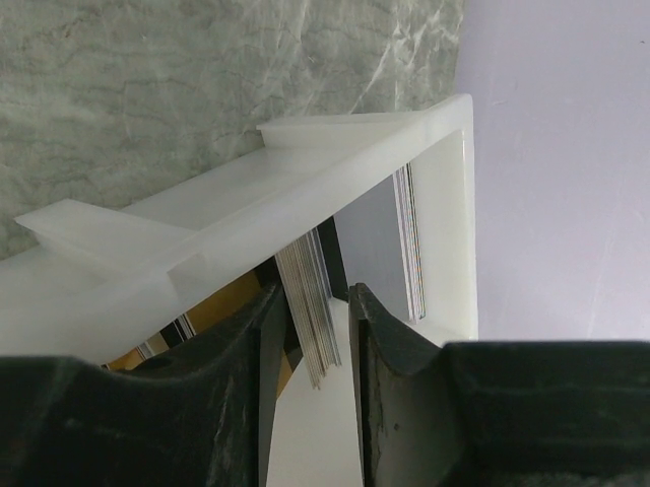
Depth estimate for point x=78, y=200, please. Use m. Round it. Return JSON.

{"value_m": 0.12}

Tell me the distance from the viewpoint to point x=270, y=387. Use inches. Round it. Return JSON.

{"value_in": 4}

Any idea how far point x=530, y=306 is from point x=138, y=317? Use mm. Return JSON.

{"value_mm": 330}

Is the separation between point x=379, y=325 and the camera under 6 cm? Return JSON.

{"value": false}

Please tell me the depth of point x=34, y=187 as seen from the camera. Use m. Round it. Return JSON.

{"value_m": 0.11}

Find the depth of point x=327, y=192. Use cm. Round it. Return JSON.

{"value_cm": 10}

